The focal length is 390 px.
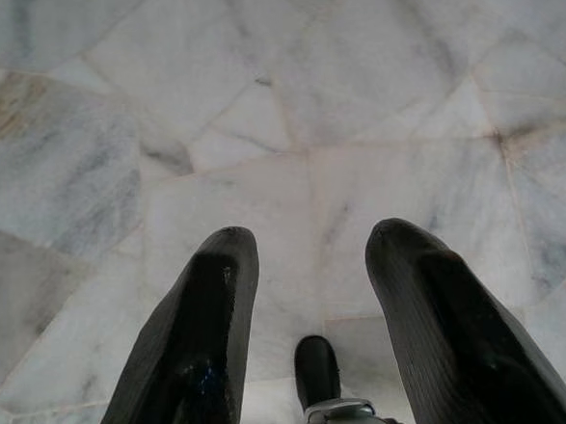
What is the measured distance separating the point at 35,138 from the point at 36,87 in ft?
0.401

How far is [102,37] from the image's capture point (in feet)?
2.879

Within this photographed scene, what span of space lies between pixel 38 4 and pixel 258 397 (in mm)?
985

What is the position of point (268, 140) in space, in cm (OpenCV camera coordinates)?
(-2.9, -14.5, 78.8)

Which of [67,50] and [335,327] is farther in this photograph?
[67,50]

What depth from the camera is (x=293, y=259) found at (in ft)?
2.379

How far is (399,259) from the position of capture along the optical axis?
8.1 centimetres

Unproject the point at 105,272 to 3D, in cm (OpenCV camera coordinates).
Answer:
(-33.7, 11.5, 74.1)

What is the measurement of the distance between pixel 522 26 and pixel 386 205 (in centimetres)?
52.2

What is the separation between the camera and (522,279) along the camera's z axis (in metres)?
0.702

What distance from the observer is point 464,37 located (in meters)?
0.840

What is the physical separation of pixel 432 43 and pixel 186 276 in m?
0.917

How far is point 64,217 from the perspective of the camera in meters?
0.776

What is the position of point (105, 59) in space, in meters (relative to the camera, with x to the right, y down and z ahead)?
(-0.395, -0.340, 0.866)

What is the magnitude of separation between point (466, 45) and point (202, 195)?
647 millimetres

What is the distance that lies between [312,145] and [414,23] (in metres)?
0.369

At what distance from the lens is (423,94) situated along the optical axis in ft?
2.638

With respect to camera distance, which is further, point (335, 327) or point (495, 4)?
point (495, 4)

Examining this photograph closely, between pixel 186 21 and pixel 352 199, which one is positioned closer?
pixel 352 199

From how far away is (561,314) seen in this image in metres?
0.685

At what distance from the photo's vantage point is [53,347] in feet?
2.337
